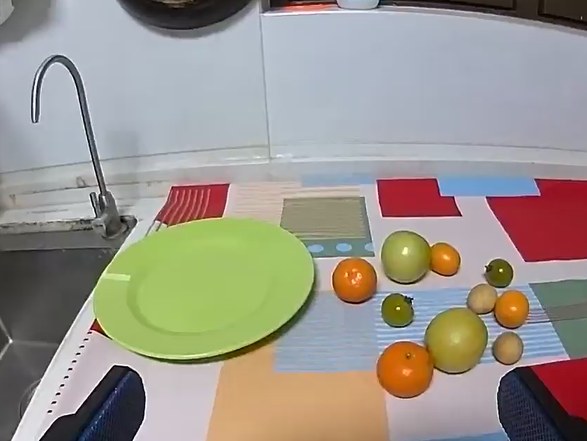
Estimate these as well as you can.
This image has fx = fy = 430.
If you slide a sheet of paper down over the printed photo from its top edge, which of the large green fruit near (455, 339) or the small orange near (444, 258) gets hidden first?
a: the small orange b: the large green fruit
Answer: a
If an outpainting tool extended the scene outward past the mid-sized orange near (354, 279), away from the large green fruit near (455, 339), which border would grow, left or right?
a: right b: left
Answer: b
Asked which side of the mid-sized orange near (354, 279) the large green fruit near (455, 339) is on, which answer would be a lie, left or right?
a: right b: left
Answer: b
